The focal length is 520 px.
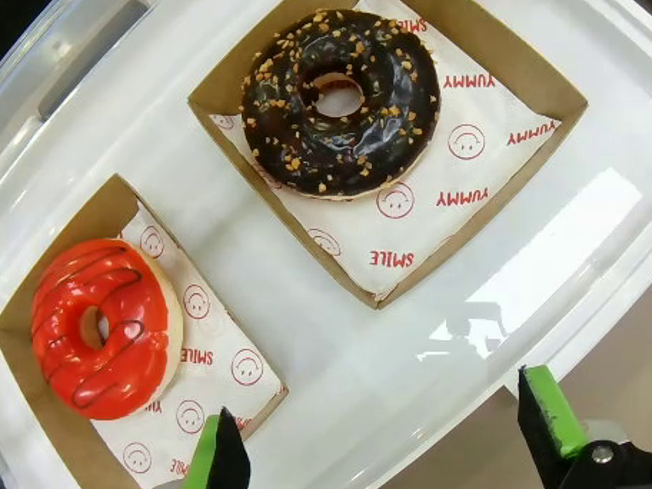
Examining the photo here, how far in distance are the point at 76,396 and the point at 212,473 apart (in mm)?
174

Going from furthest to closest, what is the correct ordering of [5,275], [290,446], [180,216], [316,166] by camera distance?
[5,275] > [180,216] > [290,446] > [316,166]

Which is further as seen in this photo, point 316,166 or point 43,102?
point 43,102

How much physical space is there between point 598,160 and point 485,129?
5.8 cm

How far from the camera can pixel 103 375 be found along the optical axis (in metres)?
0.24

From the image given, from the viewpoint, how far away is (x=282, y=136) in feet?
0.73

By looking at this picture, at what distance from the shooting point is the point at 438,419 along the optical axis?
0.22 meters

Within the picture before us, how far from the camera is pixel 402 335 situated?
238 mm

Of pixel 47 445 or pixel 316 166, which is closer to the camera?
pixel 316 166

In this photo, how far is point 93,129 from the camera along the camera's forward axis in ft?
0.95

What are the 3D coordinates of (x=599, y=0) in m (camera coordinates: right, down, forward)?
(0.138, -0.121, 0.214)

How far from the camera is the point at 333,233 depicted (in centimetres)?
24.8

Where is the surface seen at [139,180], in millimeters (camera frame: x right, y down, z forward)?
(-105, -35, 276)

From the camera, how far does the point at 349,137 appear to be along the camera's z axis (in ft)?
0.72

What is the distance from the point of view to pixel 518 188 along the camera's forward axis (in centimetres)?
22.6

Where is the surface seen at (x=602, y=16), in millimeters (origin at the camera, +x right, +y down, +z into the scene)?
(137, -112, 213)

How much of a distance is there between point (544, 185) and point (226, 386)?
18.3 cm

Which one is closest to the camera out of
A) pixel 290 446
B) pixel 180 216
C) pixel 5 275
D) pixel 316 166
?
pixel 316 166

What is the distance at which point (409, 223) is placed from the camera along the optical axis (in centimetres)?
24.1

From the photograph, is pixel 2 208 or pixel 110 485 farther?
pixel 2 208

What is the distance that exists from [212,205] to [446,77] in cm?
13.6

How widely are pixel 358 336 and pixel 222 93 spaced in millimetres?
135

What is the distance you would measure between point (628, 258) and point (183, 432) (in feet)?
0.77
